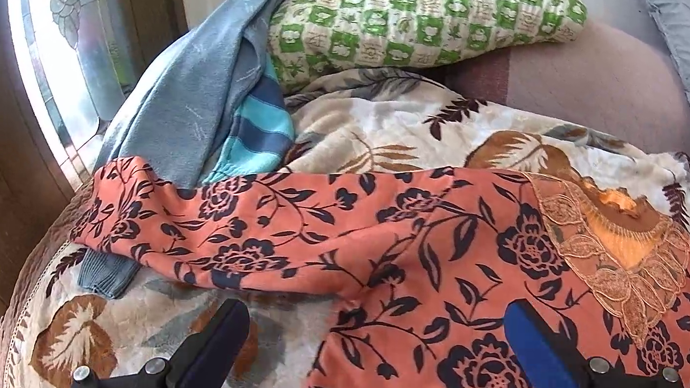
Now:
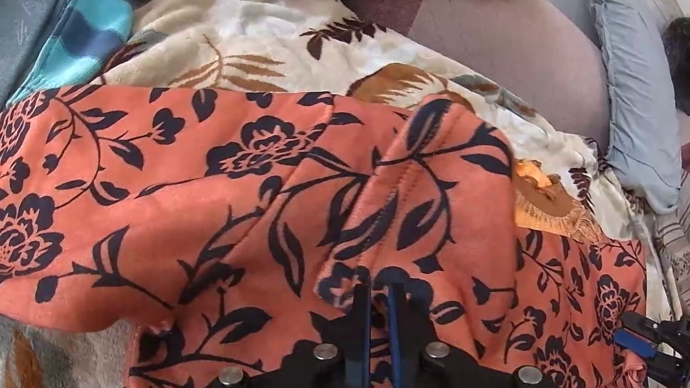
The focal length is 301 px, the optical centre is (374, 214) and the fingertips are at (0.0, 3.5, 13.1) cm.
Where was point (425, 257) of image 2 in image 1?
[525, 262]
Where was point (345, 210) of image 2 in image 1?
[464, 235]
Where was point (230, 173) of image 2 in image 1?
[393, 220]
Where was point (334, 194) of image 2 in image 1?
[456, 226]
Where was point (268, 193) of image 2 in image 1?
[416, 226]
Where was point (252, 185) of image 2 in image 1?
[407, 224]
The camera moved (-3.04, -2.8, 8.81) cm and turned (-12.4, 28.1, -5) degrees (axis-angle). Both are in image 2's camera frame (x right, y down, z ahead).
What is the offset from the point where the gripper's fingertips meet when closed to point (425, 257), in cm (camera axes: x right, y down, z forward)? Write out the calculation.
In image 1: (525, 262)
Lens distortion: too large to triangulate
Estimated depth ≈ 12.4 cm
Right of the camera = (x − centre x) × depth / focal length = (425 − 374) × 12.4 / 301 = 2.1 cm
Down from the camera = (y − centre y) × depth / focal length = (257 − 214) × 12.4 / 301 = 1.8 cm
From the fingertips = (right, down, depth) − fingertips = (2.1, 1.8, 12.4) − (0.0, 3.5, 13.1) = (2.1, -1.7, -0.7) cm
Is that point where the fingertips would close? no
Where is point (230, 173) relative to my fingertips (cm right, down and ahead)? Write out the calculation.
In image 1: (393, 220)
Lens distortion: too large to triangulate
Estimated depth ≈ 11.7 cm
Right of the camera ≈ -6.1 cm
Down from the camera ≈ -1.7 cm
From the fingertips = (right, down, depth) − fingertips = (-6.1, -1.7, 11.7) − (0.0, 3.5, 13.1) = (-6.1, -5.2, -1.4) cm
Is that point where the fingertips would close? no
